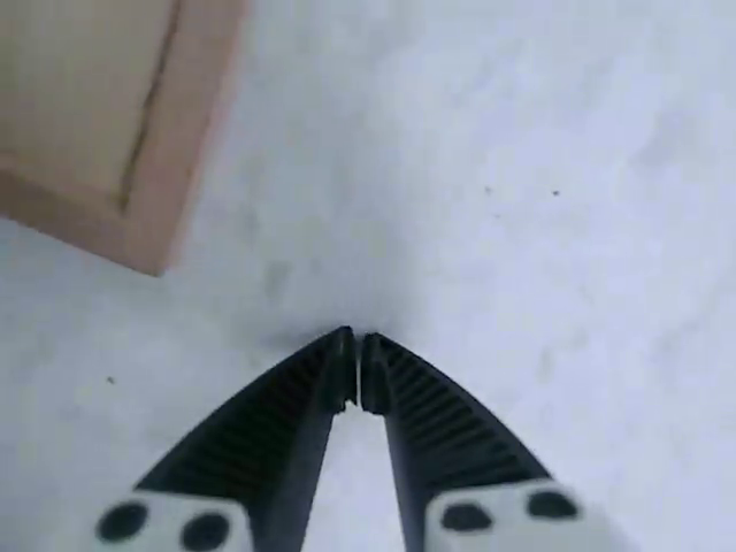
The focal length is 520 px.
### Please compare pixel 56,152 and pixel 570,449 and say which is nearer to the camera.
pixel 56,152

### Determine whether pixel 271,107 is positioned at a distance of less than 0.2 m from the camera. Write 1 for yes and 0 for no.
1

### Give me the depth of pixel 0,219. (in meters)
0.108 m

### is the camera less than 0.06 m away from pixel 97,393
Write 1 for yes and 0 for no.
0

### Not the pixel distance, the real one: how far is pixel 0,219 from pixel 570,449 in meters?
0.138 m

### Estimate, in the real 3D scene, the distance from pixel 271,107 to pixel 97,393. (in meters)
0.079 m

### Can you estimate how far pixel 451,340 is from pixel 56,152 in meters?
0.089 m

